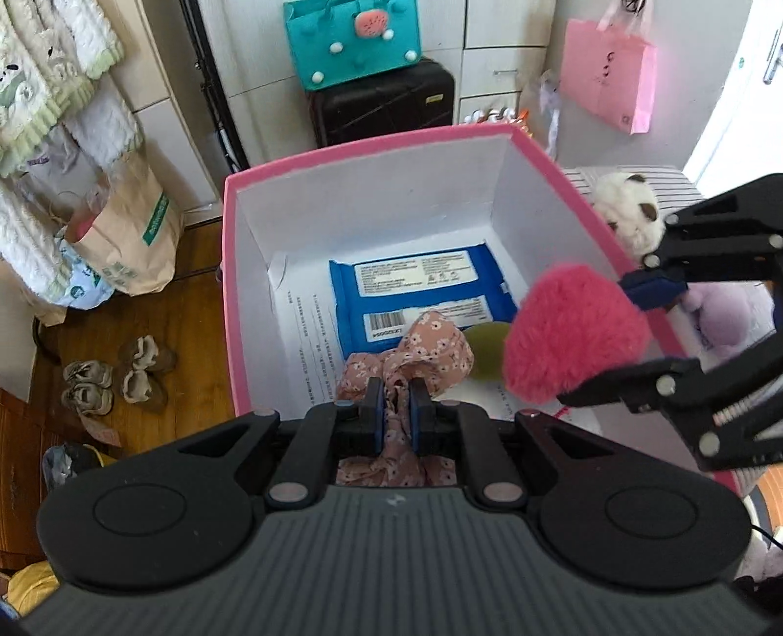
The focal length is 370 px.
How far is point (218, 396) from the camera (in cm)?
86.5
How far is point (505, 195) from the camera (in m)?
0.260
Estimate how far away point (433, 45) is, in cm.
83.1
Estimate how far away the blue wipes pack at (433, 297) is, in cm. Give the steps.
Actual size ≈ 12.5 cm
Opposite edges: (336, 309), (508, 289)
Size in pixels = sqrt((508 - 336)^2 + (309 - 289)^2) = 173 px
Depth = focal length * actual size / size in pixels = 370 * 12.5 / 173 = 26.7 cm
